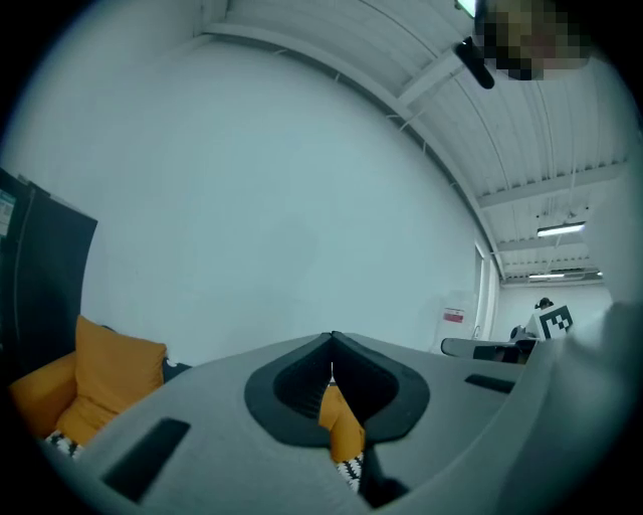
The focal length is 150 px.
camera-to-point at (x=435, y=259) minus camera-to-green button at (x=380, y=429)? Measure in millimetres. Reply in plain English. I can't spot any green button.
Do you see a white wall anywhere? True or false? True
